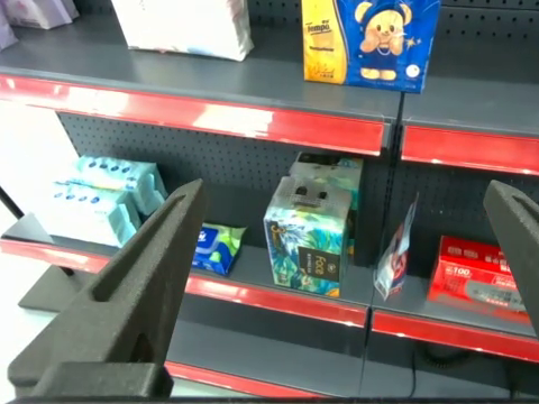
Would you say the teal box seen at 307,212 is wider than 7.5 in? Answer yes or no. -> No
